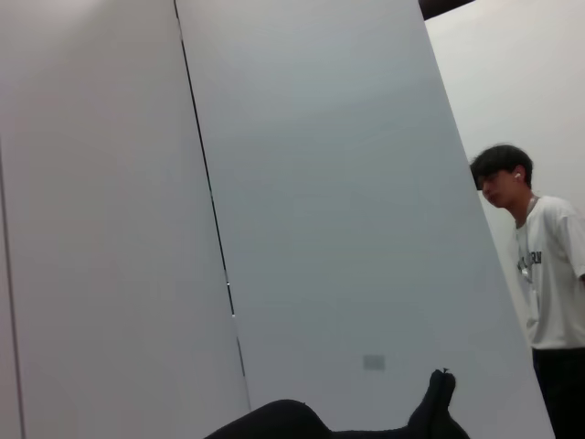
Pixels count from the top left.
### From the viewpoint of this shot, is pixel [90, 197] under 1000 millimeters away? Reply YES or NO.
YES

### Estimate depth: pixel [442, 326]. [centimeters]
It's 81.5 centimeters away.

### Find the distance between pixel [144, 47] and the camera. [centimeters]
Its depth is about 87.5 centimeters.

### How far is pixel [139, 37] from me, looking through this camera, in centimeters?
Roughly 86.6 centimeters from the viewpoint.

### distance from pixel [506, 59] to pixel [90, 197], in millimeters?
It comes to 1927 millimeters.

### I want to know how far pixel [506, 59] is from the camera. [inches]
Close to 84.0 inches.

